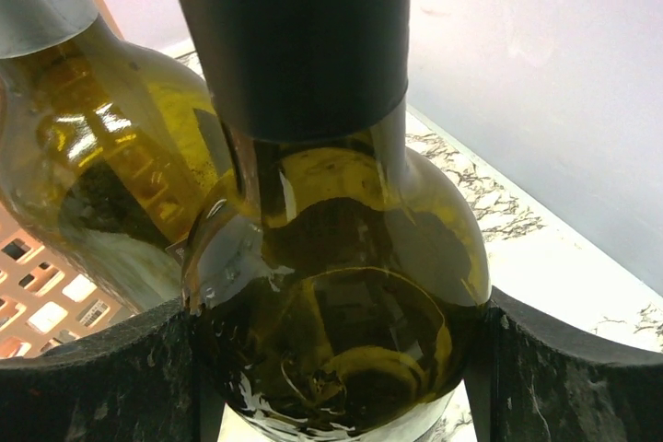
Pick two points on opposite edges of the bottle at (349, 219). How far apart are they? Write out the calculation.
Actual size ≈ 7.0 cm
Edges: (197, 221), (476, 219)
Apparent size = √((476 − 197)² + (221 − 219)²) = 279 px
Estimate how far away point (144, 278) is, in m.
0.137
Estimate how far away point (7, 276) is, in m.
0.175
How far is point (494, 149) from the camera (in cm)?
39.6
